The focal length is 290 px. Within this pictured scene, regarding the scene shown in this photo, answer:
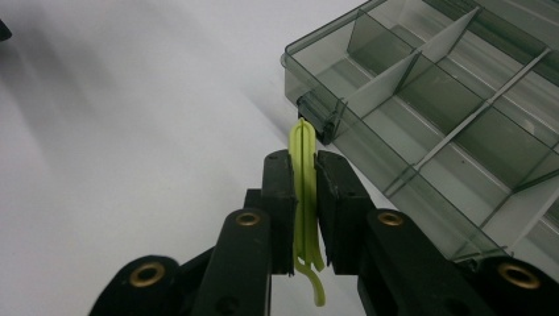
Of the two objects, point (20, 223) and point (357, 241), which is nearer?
point (357, 241)

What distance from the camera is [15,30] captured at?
22.7 cm

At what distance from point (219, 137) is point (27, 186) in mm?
117

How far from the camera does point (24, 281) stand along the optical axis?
0.147 m

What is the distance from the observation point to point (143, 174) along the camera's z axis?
0.175m

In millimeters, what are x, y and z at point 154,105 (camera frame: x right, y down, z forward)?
(-86, -36, 198)

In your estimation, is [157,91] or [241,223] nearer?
[241,223]

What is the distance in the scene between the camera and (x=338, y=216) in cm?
7.4

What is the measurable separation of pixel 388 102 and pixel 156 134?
16.0 cm

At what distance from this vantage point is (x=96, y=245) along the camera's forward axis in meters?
0.156

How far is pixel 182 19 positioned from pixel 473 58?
23.5 centimetres

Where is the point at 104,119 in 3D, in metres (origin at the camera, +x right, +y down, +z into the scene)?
(-0.117, -0.026, 0.192)

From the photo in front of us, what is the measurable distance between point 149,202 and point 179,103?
0.236 feet

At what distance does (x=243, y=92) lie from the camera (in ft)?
0.670

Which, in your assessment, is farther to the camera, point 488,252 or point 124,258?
point 124,258

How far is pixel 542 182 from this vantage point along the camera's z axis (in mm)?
151

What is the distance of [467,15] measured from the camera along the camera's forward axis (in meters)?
0.180
